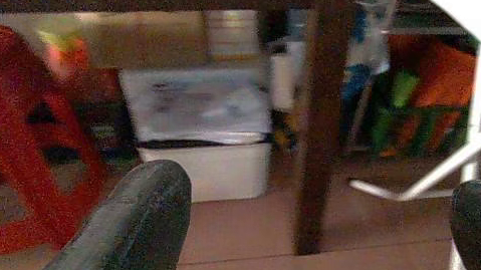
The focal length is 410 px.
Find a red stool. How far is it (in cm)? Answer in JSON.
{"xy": [22, 78], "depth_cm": 79.7}
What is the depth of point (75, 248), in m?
0.06
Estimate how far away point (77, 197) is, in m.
0.95
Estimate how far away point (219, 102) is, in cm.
101.0
